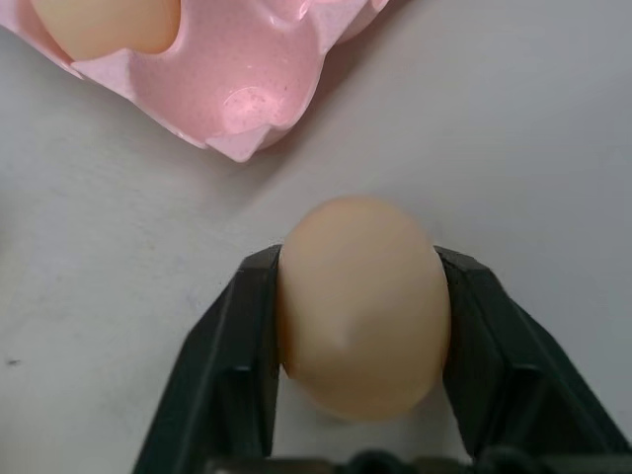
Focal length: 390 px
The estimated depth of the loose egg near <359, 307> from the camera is 7.2 cm.
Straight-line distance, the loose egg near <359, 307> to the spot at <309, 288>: 1.1 cm.
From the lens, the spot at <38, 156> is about 12.0 cm away.
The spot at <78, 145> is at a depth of 12.1 cm.
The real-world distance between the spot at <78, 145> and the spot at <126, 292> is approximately 5.2 cm.
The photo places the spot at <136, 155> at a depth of 11.9 cm.
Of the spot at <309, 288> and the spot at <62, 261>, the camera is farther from the spot at <62, 261>.
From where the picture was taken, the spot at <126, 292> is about 10.5 cm away.
